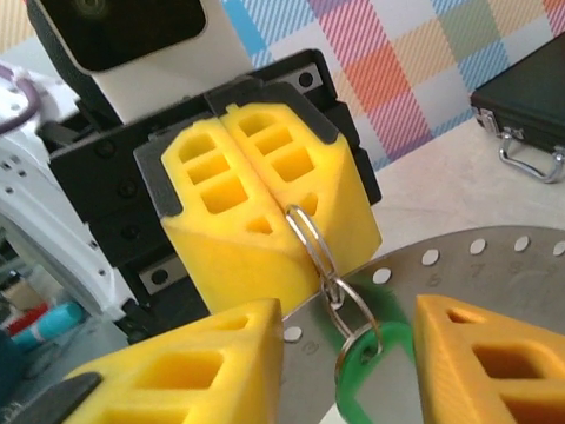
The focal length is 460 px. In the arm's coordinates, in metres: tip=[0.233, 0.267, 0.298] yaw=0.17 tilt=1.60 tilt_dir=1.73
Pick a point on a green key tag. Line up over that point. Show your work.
Green key tag: at (377, 396)
Spot straight below the gripper: (353, 332)
Gap right in the image ≈ -0.004 m
Gap up in the image ≈ 0.002 m
Image right, in the arm's axes = (cos(yaw), sin(yaw)) = (cos(0.17), sin(0.17)) = (0.986, 0.169)
Image up, in the arm's axes = (-sin(yaw), cos(yaw)) = (-0.169, 0.986)
Move = gap right × image right + gap up × image up = -0.004 × (0.986, 0.169) + 0.002 × (-0.169, 0.986) = (-0.004, 0.001) m
Target = tip + move = (0.233, 0.267) + (-0.004, 0.001) = (0.229, 0.268) m
Distance to move = √((-0.004)² + 0.001²) = 0.004 m
Lined up to begin with (within 0.02 m)? 0.004 < 0.02, so yes
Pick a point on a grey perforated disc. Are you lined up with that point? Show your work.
Grey perforated disc: at (518, 280)
Spot straight below the gripper: (353, 332)
Gap right in the image ≈ 0.035 m
Gap up in the image ≈ 0.017 m
Image right, in the arm's axes = (cos(yaw), sin(yaw)) = (cos(0.17), sin(0.17)) = (0.986, 0.169)
Image up, in the arm's axes = (-sin(yaw), cos(yaw)) = (-0.169, 0.986)
Move = gap right × image right + gap up × image up = 0.035 × (0.986, 0.169) + 0.017 × (-0.169, 0.986) = (0.032, 0.023) m
Target = tip + move = (0.233, 0.267) + (0.032, 0.023) = (0.265, 0.290) m
Distance to move = √(0.032² + 0.023²) = 0.039 m
Lined up (within 0.02 m)? 0.039 ≥ 0.02, so no
